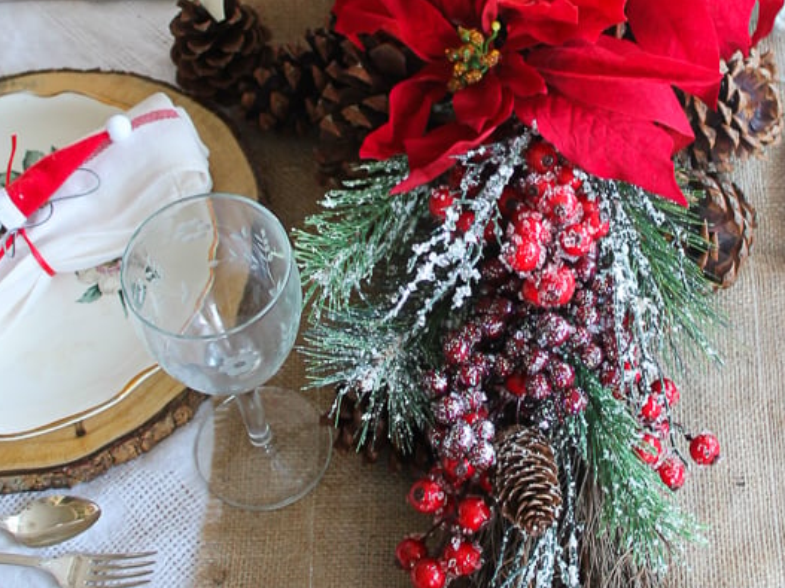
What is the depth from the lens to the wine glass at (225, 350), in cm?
68.7
